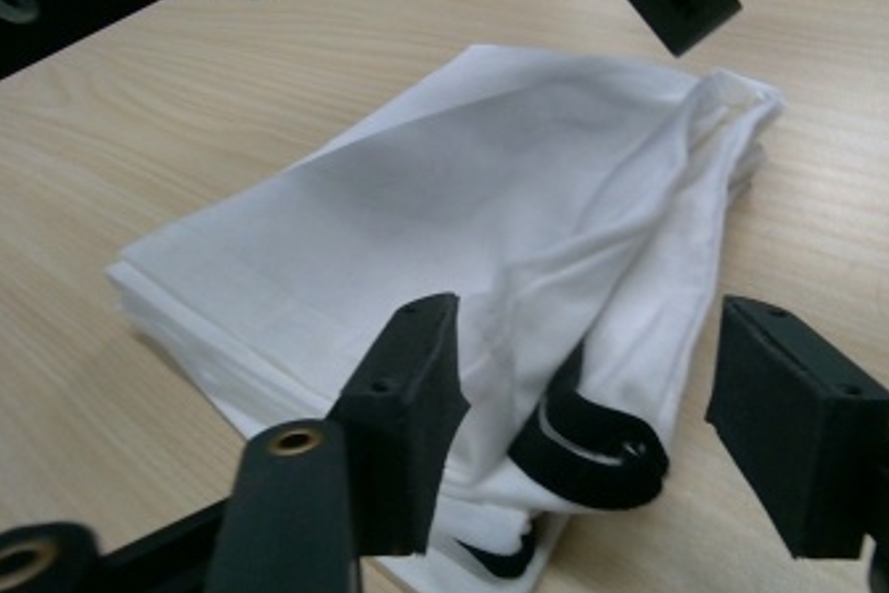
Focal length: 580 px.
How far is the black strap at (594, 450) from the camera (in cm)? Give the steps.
Physical size ~ 3.1 cm
Edges: (542, 398), (645, 501)
Size in pixels = sqrt((645 - 542)**2 + (501 - 398)**2) = 146 px
Depth = focal length * physical size / size in pixels = 580 * 3.1 / 146 = 12.3 cm
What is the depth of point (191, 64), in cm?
33.8
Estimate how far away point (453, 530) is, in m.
0.124
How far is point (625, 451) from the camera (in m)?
0.111
